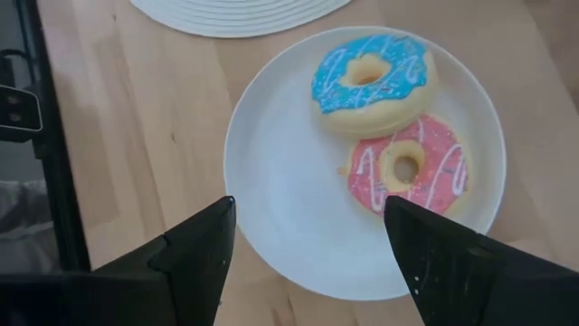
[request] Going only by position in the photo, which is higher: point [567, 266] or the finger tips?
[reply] The finger tips
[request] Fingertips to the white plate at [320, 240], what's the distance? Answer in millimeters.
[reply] Approximately 126 millimeters
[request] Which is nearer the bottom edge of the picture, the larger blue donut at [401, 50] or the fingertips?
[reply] The fingertips
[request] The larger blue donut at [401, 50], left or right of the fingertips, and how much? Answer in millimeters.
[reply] 60 millimeters to the right
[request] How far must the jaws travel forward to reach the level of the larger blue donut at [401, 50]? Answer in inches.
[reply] Approximately 4 inches
